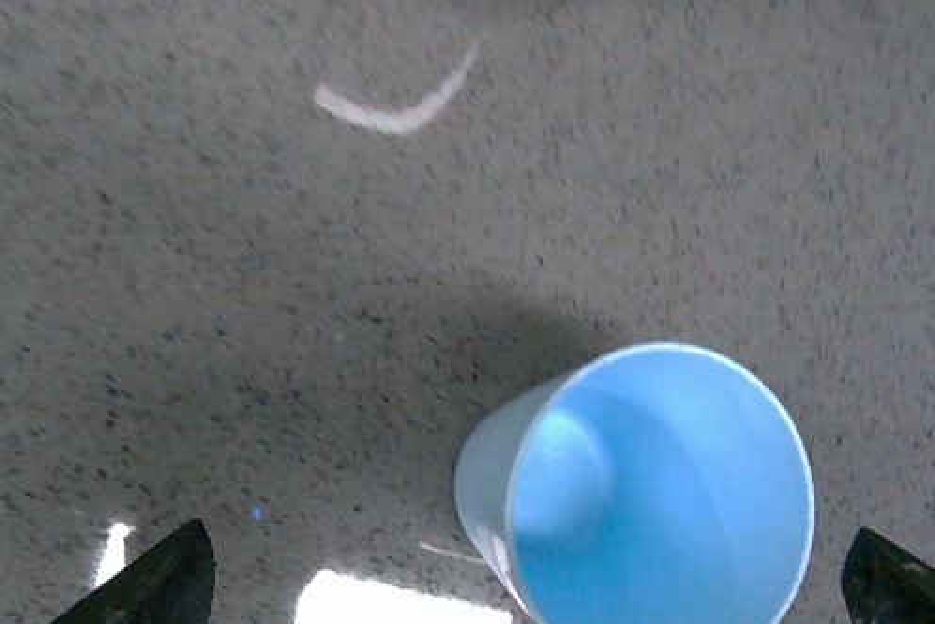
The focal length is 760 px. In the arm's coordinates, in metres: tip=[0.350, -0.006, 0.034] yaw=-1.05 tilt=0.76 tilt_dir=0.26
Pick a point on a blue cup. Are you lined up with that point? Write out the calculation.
Blue cup: at (634, 494)
Spot straight below the gripper: (368, 561)
Offset right in the picture ≈ 0.081 m
Offset up in the picture ≈ 0.022 m
Picture right, in the arm's axes = (cos(yaw), sin(yaw)) = (cos(-1.05), sin(-1.05)) = (0.498, -0.867)
Picture up, in the arm's axes = (-sin(yaw), cos(yaw)) = (0.867, 0.498)
Move = offset right × picture right + offset up × picture up = 0.081 × (0.498, -0.867) + 0.022 × (0.867, 0.498) = (0.059, -0.059) m
New position = tip + move = (0.350, -0.006) + (0.059, -0.059) = (0.409, -0.065) m
Distance to move = √(0.059² + (-0.059)²) = 0.083 m
Lined up (within 0.02 m)? 0.083 ≥ 0.02, so no
